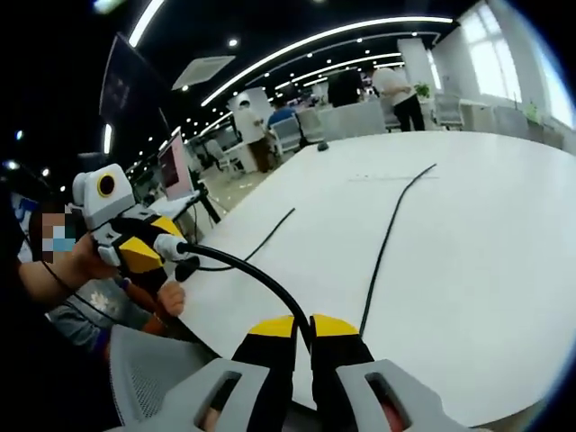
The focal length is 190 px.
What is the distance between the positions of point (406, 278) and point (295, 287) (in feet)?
0.630

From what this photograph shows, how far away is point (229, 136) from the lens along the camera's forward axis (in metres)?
5.086

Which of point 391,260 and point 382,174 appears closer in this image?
point 391,260

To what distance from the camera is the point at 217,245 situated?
22.13 inches

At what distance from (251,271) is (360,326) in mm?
196

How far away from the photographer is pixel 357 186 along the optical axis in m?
0.548

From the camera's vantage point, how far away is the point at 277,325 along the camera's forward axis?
0.087 metres

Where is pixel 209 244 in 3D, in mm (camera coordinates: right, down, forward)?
(-292, 69, 589)

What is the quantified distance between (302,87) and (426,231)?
6.409 metres

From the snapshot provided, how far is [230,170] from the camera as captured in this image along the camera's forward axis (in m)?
4.308

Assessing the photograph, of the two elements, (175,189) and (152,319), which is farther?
(175,189)

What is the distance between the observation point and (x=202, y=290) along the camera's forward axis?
16.00 inches

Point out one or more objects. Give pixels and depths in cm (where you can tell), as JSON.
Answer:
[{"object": "gland", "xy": [168, 246], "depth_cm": 11.8}, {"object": "cable", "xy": [262, 278]}]

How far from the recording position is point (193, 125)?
4.705 m

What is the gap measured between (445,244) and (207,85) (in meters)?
4.822

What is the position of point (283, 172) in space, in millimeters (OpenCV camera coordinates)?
(-66, -258, 929)

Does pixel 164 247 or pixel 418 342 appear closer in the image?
pixel 164 247

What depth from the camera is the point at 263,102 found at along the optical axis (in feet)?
15.796
